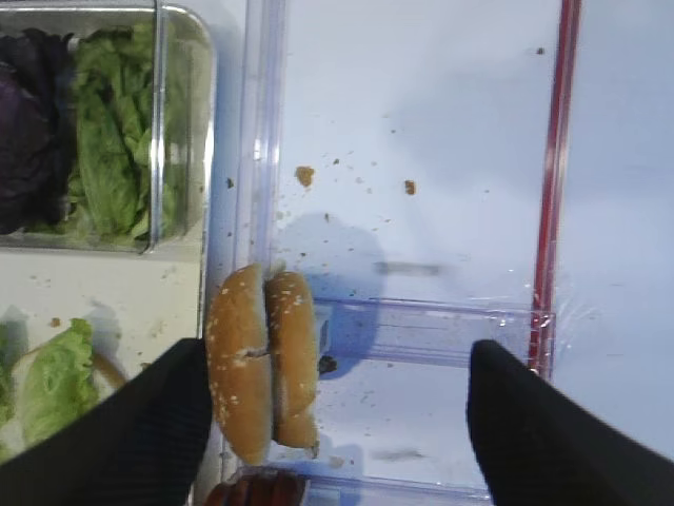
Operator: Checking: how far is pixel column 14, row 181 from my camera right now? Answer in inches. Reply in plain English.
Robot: Pixel column 14, row 181 has a depth from the camera of 11.2 inches.
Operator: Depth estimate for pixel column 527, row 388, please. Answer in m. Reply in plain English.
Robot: Pixel column 527, row 388 has a depth from the camera of 0.092 meters.
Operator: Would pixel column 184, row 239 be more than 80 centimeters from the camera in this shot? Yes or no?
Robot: no
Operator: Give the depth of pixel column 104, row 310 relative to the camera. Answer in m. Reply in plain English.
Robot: Pixel column 104, row 310 appears at a camera distance of 0.324 meters.
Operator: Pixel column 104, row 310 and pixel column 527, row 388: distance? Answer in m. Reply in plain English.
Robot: The vector from pixel column 104, row 310 to pixel column 527, row 388 has a length of 0.294 meters.
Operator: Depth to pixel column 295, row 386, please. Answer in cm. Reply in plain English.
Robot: The camera is separated from pixel column 295, row 386 by 22.2 centimeters.
